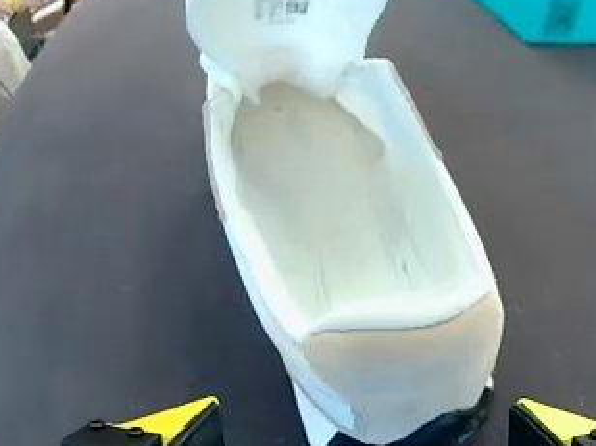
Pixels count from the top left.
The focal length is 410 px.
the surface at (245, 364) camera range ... 20.6 cm
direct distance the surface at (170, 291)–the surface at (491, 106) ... 27.4 cm
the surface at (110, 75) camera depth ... 42.4 cm
